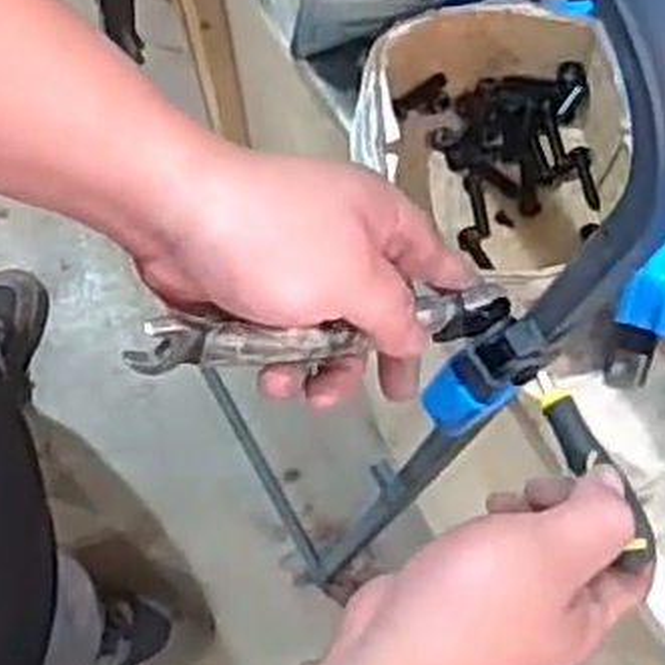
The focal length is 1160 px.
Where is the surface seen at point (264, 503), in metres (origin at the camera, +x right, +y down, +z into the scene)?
(-0.081, 0.201, 1.383)

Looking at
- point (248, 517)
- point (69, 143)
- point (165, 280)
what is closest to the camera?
point (69, 143)

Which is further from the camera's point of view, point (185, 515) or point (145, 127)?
point (185, 515)

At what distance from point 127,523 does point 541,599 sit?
1016 millimetres

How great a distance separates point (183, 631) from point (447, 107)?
82.3 cm

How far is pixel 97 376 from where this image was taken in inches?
56.11

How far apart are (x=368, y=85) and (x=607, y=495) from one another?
282mm

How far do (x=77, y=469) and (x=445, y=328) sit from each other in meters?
0.981

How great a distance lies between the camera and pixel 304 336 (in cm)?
45.4

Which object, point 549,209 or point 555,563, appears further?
point 549,209

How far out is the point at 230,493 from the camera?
1388 mm

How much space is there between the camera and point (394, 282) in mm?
442

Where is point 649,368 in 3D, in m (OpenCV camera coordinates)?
(0.175, 0.020, 0.644)

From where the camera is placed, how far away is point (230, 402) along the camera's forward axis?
4.585 ft

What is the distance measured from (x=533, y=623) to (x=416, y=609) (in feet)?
0.137

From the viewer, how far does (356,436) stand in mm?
1387

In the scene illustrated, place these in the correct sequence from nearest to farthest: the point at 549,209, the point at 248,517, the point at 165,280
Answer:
the point at 165,280 < the point at 549,209 < the point at 248,517

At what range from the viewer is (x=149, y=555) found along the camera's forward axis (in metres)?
1.364

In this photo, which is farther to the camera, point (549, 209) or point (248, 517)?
point (248, 517)

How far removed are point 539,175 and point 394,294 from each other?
0.255 metres

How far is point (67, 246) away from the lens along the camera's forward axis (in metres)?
1.464

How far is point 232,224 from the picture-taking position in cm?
40.6

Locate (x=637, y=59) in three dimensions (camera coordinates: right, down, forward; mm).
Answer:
(100, -89, 376)
